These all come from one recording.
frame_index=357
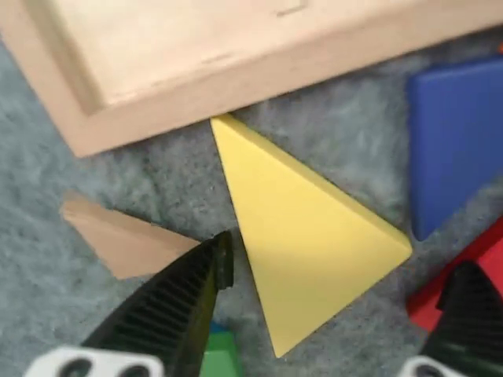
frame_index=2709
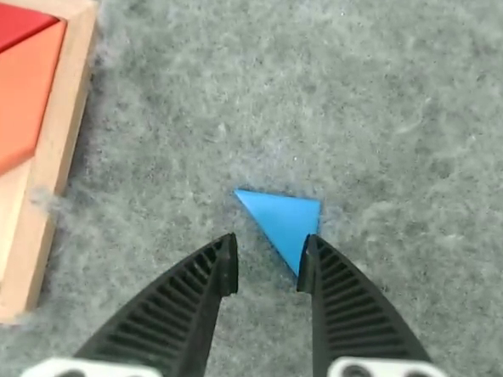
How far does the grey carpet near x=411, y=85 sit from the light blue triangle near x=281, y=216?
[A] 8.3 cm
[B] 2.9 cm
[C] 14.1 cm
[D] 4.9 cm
[A] 8.3 cm
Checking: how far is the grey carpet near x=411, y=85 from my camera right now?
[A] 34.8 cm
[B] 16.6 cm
[B] 16.6 cm
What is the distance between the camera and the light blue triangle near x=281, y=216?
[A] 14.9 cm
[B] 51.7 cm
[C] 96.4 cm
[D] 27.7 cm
[A] 14.9 cm
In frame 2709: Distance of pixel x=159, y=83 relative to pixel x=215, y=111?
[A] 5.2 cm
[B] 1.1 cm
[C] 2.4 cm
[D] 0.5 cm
[C] 2.4 cm
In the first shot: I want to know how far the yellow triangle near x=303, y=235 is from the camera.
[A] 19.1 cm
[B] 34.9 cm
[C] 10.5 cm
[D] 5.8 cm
[C] 10.5 cm
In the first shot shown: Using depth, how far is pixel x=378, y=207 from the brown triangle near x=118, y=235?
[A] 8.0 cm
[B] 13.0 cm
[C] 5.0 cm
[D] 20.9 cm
[A] 8.0 cm
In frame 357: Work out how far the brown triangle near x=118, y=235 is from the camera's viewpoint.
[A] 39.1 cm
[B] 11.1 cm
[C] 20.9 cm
[B] 11.1 cm
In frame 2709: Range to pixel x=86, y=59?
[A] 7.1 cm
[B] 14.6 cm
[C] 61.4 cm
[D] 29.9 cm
[B] 14.6 cm
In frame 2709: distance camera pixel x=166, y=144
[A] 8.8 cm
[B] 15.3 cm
[B] 15.3 cm
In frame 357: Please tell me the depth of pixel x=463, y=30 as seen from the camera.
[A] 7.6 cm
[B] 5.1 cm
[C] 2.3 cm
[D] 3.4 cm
[A] 7.6 cm
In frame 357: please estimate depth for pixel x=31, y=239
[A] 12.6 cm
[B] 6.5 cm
[A] 12.6 cm
